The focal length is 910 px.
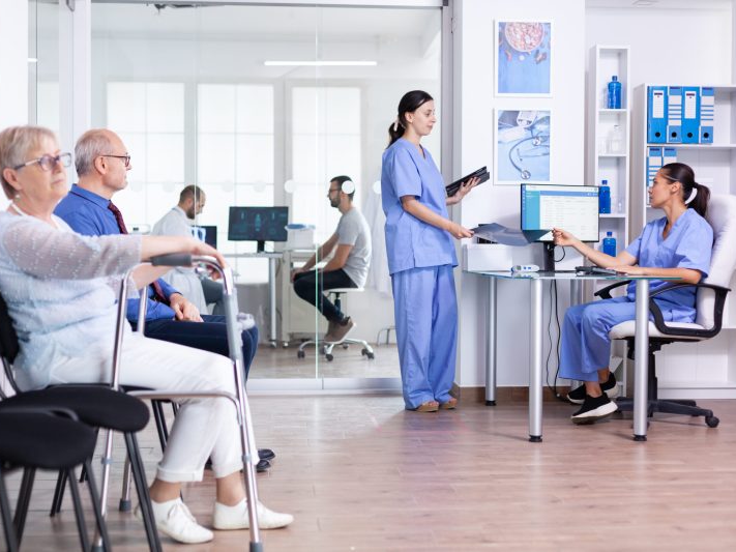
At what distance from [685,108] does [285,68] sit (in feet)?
7.57

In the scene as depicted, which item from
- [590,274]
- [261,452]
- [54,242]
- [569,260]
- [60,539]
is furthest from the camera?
[569,260]

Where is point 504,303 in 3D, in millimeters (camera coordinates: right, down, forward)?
(751, 154, 5010)

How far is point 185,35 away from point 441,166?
5.44ft

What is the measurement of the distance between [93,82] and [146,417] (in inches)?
142

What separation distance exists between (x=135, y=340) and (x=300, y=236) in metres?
2.90

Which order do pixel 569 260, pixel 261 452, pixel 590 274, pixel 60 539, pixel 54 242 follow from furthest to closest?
pixel 569 260 → pixel 590 274 → pixel 261 452 → pixel 60 539 → pixel 54 242

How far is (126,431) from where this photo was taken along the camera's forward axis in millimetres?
1999

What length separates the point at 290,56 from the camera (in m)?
5.31

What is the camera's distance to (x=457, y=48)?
5138 millimetres

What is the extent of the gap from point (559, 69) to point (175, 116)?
219cm

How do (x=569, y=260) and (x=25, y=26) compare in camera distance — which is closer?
(x=25, y=26)

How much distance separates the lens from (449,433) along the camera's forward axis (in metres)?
4.10

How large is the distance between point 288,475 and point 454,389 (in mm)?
2028

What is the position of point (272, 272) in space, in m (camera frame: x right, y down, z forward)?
(-0.56, -0.02, 5.35)

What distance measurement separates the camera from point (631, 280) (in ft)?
13.6

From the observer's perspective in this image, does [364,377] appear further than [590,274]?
Yes

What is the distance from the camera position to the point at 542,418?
14.7ft

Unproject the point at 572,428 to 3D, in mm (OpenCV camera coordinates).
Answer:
(952, 707, 4237)

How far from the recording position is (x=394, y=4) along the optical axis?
529 centimetres

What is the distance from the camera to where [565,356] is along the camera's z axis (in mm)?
4374

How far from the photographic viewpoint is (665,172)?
4516 mm

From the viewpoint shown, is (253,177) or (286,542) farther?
(253,177)
